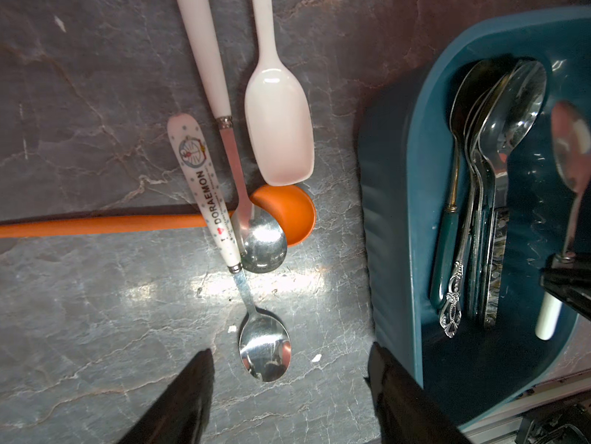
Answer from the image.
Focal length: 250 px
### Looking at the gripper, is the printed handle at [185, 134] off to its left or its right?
left

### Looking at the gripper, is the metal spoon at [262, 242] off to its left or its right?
left

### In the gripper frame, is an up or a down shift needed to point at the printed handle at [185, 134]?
up

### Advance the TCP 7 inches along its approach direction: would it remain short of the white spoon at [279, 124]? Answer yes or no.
no

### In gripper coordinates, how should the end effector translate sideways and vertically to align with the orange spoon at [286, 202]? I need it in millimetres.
left by 4 millimetres; up by 28 millimetres

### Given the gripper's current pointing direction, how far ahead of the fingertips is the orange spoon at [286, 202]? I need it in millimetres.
80 millimetres

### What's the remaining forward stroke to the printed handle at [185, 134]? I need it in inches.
2.3 inches

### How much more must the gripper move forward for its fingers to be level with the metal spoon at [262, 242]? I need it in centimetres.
7.2 centimetres

